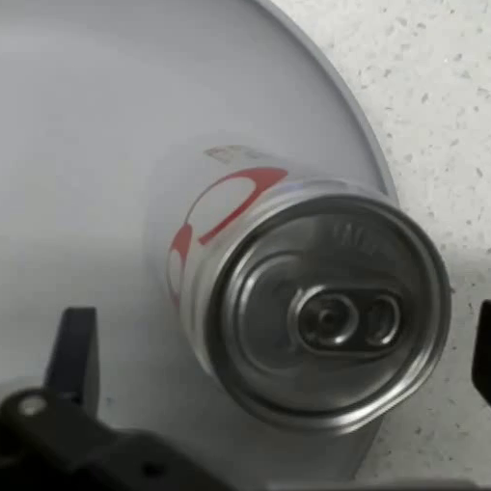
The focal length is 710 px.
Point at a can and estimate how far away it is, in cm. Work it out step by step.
Pixel: (296, 266)
Edge pixels: (258, 417), (321, 172)
Apparent size = √((321 − 258)² + (417 − 172)²) = 253 px
Physical size ≈ 5.7 cm
Distance = focal length × physical size / apparent size = 710 × 5.7 / 253 = 16.0 cm
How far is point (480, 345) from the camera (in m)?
0.16
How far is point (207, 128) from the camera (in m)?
0.24
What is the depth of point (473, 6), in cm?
24.5
